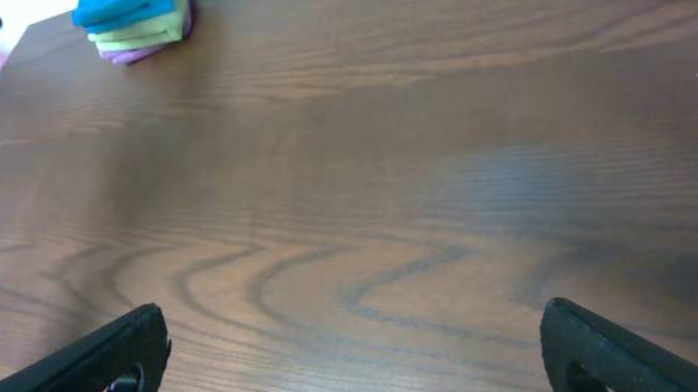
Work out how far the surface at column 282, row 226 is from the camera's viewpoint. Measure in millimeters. about 383 millimeters
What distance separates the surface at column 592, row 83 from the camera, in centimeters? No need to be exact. about 33 centimeters
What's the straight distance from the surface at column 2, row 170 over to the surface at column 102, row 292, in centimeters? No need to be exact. about 40 centimeters
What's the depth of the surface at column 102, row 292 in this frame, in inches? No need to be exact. about 17 inches
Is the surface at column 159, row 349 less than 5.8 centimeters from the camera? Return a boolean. false
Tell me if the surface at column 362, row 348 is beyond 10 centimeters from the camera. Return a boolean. true
